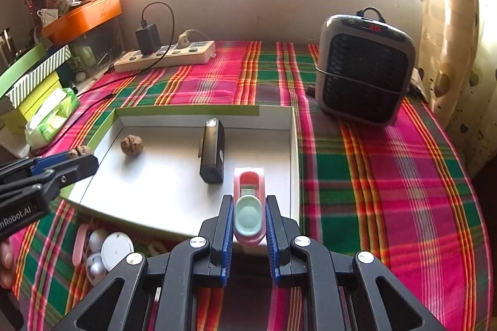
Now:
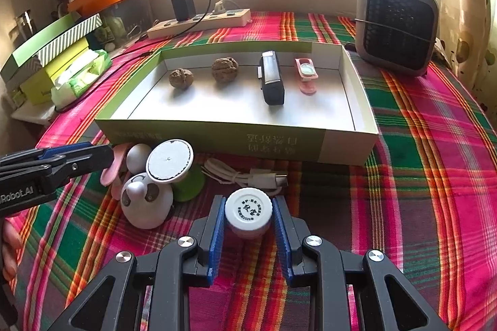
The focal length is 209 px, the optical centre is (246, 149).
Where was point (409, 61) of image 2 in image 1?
[373, 113]
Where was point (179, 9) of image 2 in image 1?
[143, 43]
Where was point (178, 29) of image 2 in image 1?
[142, 64]
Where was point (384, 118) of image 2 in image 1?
[328, 195]
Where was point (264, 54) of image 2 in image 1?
[207, 124]
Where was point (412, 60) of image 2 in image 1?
[377, 112]
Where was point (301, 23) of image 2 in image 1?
[266, 57]
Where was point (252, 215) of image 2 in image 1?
hidden
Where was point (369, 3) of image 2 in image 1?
[332, 52]
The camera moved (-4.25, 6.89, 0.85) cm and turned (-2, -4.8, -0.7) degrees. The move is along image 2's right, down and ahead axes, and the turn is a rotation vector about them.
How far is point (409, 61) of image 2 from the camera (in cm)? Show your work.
In image 1: (373, 113)
Lens distortion: too large to triangulate
Depth by eye ~ 19.5 cm
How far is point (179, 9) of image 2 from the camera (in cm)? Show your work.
In image 1: (143, 43)
Lens distortion: too large to triangulate
Depth by eye ~ 39.1 cm
